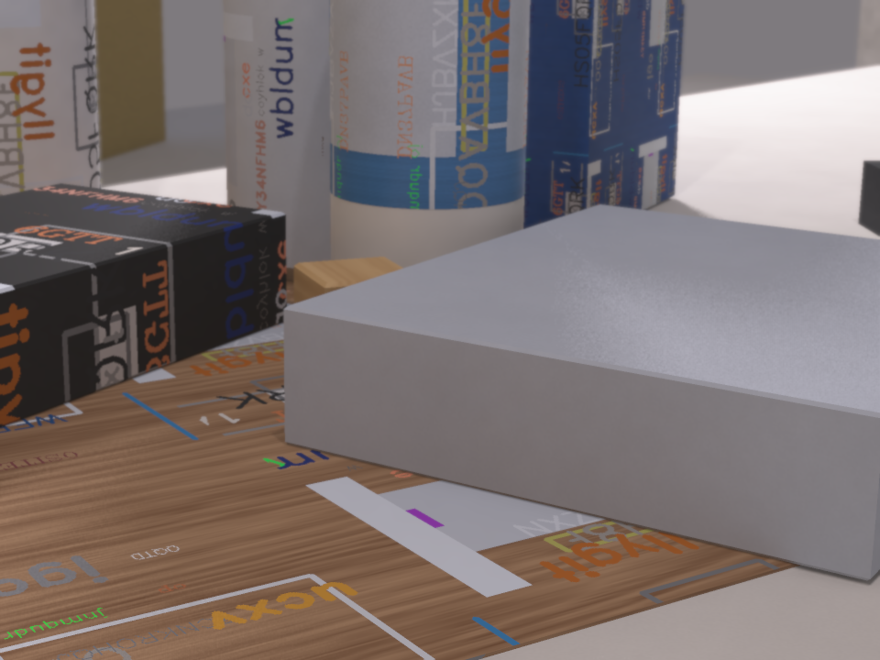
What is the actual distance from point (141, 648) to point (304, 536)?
0.191 ft

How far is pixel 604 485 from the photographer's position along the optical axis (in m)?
0.350

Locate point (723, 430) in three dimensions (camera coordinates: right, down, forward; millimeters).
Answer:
(57, 20, 332)

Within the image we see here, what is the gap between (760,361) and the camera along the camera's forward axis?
1.138 ft

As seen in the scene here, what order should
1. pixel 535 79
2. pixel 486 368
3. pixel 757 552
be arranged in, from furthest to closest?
pixel 535 79 > pixel 486 368 > pixel 757 552

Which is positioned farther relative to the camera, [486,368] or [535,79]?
[535,79]

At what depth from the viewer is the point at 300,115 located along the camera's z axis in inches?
21.23

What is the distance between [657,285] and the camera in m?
0.413

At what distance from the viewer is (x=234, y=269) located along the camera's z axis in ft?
1.574

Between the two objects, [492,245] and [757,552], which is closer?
[757,552]

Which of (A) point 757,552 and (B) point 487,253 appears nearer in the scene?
(A) point 757,552

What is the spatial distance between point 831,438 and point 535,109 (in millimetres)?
336

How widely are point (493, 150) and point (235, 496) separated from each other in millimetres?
160

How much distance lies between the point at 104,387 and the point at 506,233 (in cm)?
13.0

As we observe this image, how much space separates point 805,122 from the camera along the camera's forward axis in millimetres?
976

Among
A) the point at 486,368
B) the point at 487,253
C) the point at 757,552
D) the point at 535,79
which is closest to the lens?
the point at 757,552

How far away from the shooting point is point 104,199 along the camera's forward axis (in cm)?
51.4

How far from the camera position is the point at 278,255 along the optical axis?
49.8cm

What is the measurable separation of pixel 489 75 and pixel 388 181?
4.2cm

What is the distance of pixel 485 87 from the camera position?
0.473 meters

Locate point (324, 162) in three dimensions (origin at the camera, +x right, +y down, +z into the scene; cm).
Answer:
(-3.8, -5.5, 54.3)

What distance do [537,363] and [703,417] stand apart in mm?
39

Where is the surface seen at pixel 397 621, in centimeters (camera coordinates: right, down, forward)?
(-0.8, 5.4, 30.2)
